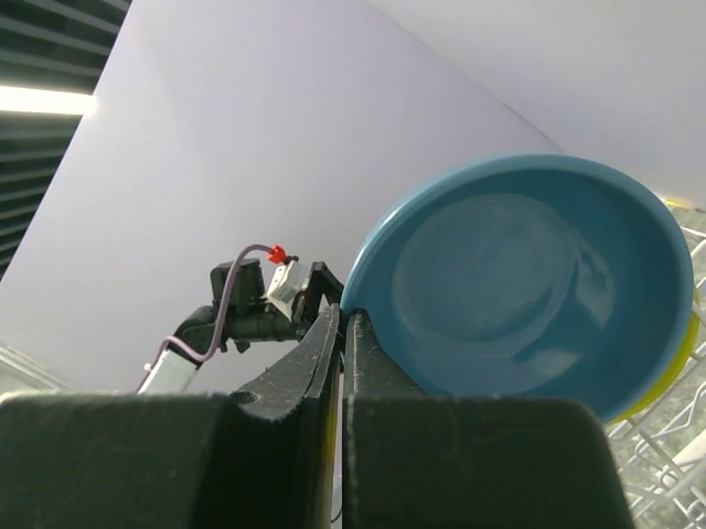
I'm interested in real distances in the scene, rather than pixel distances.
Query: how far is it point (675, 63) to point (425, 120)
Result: About 505 millimetres.
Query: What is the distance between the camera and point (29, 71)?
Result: About 2342 millimetres.
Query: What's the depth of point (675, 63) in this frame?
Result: About 321 millimetres.
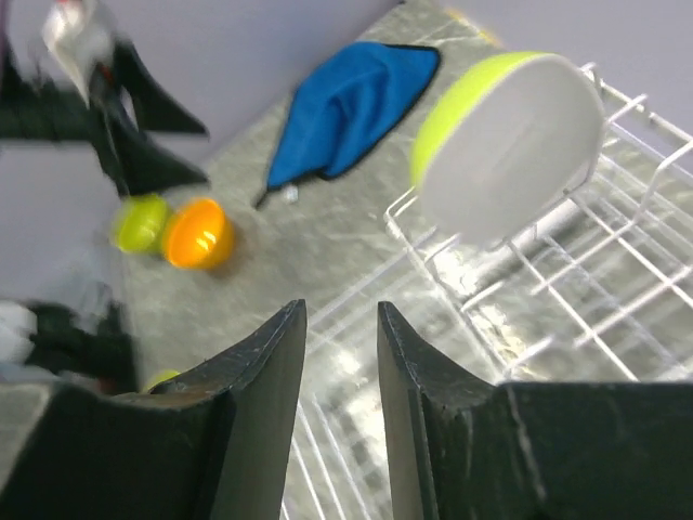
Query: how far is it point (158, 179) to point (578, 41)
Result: About 449 millimetres.
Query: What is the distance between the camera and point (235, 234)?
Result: About 678 millimetres.
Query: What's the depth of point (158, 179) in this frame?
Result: About 417 millimetres.
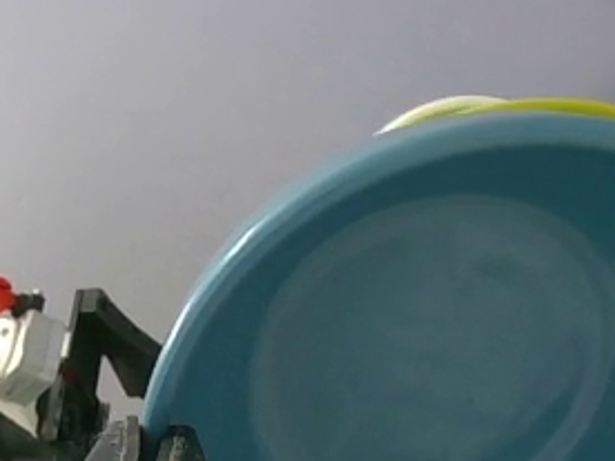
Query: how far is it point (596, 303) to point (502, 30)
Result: About 677 millimetres.
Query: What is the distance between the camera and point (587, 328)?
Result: About 173 millimetres.
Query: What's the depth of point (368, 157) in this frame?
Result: About 129 millimetres.
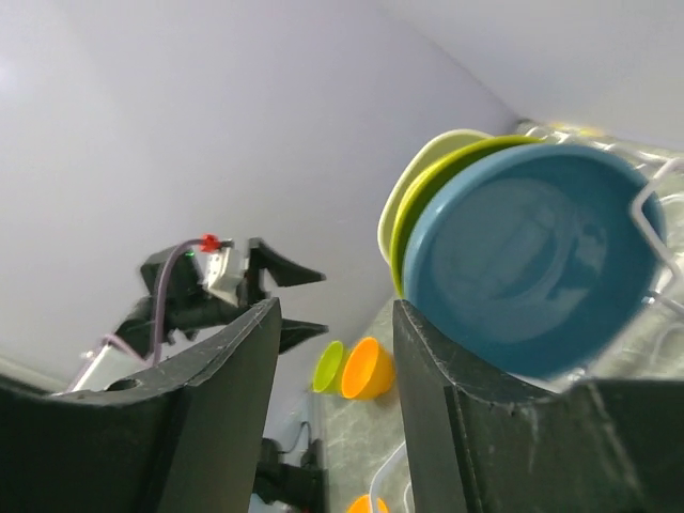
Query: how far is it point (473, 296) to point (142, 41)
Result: About 767 millimetres.
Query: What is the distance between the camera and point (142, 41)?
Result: About 723 millimetres.
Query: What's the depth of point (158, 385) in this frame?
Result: About 73 millimetres.
